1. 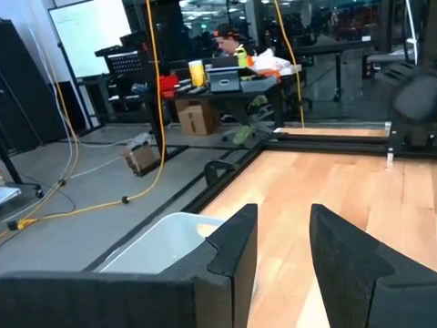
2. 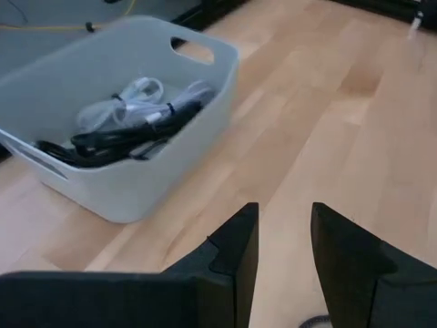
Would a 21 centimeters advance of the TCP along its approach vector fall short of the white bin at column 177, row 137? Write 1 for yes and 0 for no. 0
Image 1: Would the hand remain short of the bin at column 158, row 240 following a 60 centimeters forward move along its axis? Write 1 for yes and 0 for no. 0
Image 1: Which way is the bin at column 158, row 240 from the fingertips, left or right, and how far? Left 15.4 centimeters.
